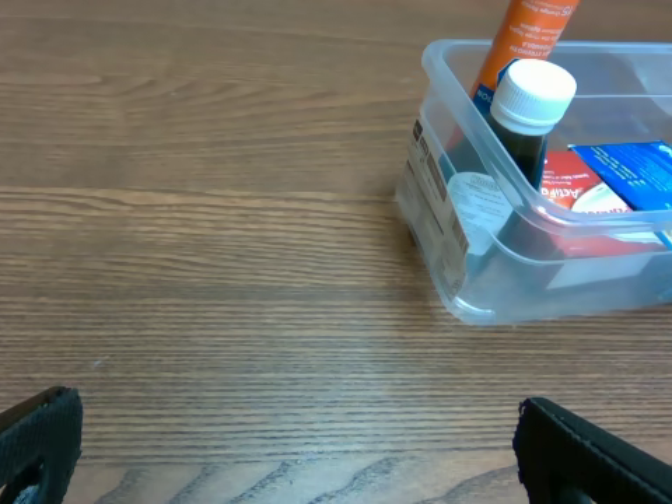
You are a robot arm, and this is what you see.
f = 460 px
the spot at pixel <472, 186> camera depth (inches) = 8.6
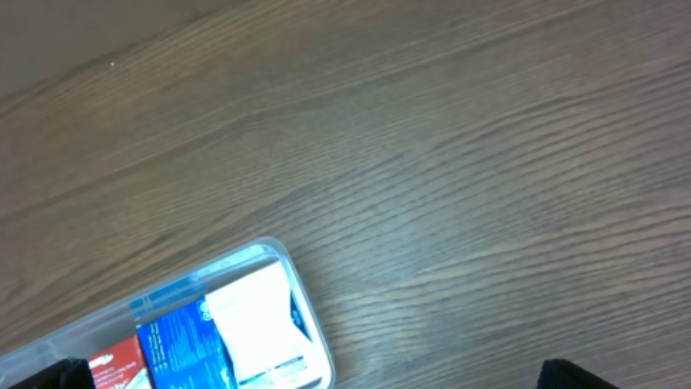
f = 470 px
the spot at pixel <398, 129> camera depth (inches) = 19.2
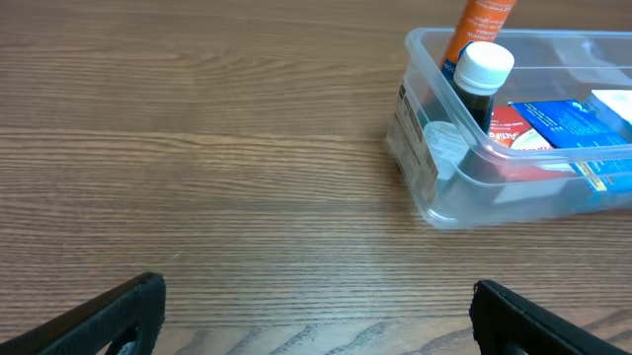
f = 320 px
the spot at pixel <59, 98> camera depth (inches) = 11.3
